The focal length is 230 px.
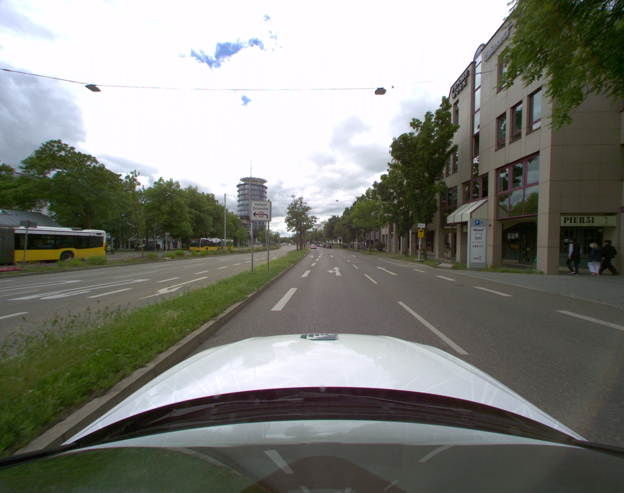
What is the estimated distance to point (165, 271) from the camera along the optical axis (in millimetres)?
14873

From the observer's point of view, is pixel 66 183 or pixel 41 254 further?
pixel 66 183

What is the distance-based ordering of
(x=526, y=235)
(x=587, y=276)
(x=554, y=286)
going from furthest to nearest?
(x=526, y=235), (x=587, y=276), (x=554, y=286)

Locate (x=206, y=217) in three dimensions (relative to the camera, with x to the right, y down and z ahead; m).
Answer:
(-26.58, -6.59, 56.48)

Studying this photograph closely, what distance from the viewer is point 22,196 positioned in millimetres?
24291

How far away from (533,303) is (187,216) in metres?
55.1

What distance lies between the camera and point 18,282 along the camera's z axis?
1054 cm

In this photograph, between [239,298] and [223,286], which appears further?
[223,286]

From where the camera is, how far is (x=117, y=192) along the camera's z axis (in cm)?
3238

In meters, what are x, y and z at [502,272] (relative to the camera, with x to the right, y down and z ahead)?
(9.58, 1.41, 12.05)

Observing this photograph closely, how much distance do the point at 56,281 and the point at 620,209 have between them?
27137 millimetres

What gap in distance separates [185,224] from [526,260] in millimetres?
52825

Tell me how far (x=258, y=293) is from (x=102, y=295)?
5.01 meters

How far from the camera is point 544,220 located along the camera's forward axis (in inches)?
464

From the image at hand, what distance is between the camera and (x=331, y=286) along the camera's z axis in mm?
8683

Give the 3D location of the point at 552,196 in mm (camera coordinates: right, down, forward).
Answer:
(11652, -2377, 11518)

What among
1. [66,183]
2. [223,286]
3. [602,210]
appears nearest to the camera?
[223,286]

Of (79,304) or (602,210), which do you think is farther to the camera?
(602,210)

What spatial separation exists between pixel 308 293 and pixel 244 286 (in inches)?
78.6

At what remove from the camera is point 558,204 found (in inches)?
452

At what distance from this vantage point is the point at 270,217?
1168 centimetres

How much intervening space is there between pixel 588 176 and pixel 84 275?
2682 centimetres

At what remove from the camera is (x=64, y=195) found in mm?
25837
